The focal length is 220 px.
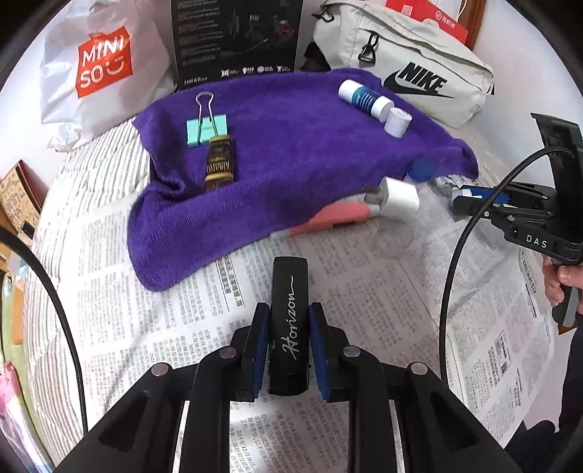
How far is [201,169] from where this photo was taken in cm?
17.8

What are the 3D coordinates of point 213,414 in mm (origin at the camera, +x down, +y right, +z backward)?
(44, -20, -47)

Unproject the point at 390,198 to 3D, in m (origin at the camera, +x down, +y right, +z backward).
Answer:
(-0.040, 0.076, -0.151)

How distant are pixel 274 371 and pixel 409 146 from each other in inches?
10.90

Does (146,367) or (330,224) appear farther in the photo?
(330,224)

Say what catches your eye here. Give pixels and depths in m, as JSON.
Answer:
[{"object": "newspaper", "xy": [364, 276], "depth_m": 0.145}, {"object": "black Horizon case", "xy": [289, 320], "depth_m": 0.109}, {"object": "binder clip", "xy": [206, 128], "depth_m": 0.187}]

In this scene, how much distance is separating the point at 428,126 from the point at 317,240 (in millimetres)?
244

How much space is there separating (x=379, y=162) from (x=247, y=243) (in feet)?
0.38

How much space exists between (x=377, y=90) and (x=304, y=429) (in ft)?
1.35

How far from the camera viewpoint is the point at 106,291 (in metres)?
0.12

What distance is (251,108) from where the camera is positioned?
9.15 inches

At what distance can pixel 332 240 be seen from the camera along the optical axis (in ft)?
0.52

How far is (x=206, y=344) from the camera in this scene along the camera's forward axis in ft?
0.38

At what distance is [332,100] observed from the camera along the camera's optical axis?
26.3cm

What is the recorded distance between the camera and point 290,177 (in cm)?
13.1

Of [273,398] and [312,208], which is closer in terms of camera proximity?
[273,398]

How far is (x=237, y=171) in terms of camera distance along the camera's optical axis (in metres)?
0.18

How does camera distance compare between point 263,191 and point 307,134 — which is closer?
point 263,191
